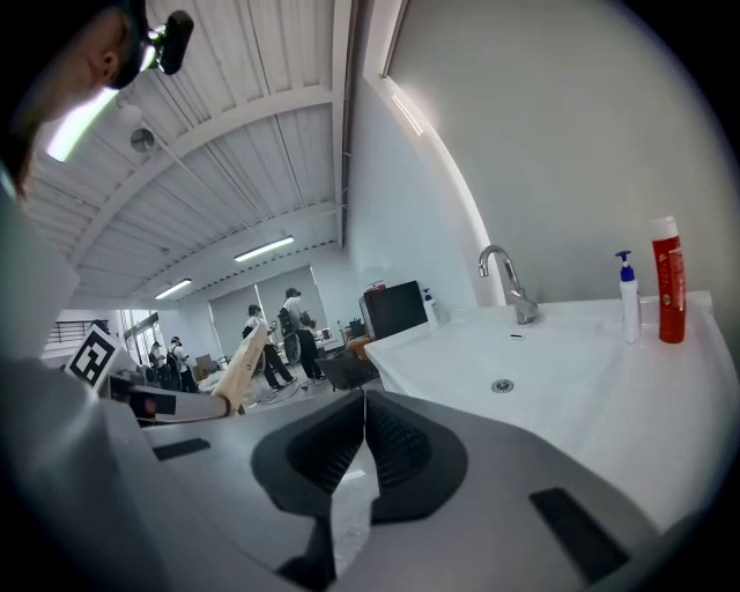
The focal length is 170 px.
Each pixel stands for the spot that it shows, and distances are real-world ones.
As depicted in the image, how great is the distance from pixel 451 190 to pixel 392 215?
628mm

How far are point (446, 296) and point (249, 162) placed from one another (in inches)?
94.48

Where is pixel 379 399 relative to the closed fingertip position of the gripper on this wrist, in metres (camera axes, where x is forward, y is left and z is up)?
(-0.013, -0.014, -0.005)

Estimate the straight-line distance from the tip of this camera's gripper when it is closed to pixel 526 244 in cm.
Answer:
82.4

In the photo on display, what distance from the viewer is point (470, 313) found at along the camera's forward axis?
747mm

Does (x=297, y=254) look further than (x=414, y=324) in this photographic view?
Yes

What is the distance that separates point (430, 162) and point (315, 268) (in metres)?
3.456

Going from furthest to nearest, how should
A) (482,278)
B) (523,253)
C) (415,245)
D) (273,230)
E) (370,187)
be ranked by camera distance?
(273,230)
(370,187)
(415,245)
(482,278)
(523,253)

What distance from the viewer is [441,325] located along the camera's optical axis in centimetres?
80.3

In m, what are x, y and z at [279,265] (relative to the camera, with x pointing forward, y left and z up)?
(3.766, 2.080, 0.821)

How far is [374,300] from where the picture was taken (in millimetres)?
1183

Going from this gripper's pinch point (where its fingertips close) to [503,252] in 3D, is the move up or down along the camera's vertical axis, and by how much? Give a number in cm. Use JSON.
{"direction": "up", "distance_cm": 19.7}

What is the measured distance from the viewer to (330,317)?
3803mm

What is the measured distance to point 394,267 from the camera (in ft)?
5.293

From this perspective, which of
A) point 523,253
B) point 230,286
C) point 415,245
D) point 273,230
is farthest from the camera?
point 230,286

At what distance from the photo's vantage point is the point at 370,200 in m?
1.675

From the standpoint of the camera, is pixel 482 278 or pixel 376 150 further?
pixel 376 150

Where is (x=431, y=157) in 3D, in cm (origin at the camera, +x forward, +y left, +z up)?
(73.3, -33.1, 74.7)

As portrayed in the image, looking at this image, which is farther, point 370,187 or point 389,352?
point 370,187

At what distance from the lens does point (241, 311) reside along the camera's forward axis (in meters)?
3.630

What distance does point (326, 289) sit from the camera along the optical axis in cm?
382.6

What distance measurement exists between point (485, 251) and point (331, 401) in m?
0.524

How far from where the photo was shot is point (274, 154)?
1475mm

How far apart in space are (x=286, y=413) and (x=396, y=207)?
1389 mm

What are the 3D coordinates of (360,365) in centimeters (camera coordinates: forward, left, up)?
(139.1, 7.0, -54.1)

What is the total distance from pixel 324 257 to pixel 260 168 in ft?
7.811

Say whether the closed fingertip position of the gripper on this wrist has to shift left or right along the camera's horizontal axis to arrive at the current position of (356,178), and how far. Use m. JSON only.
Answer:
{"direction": "left", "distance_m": 0.137}
